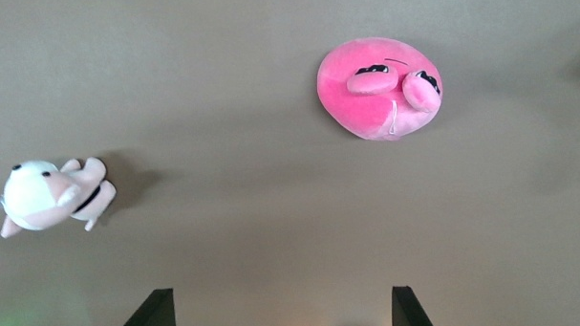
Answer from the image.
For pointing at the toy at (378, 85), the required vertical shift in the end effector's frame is up.
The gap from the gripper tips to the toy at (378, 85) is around 34 cm.
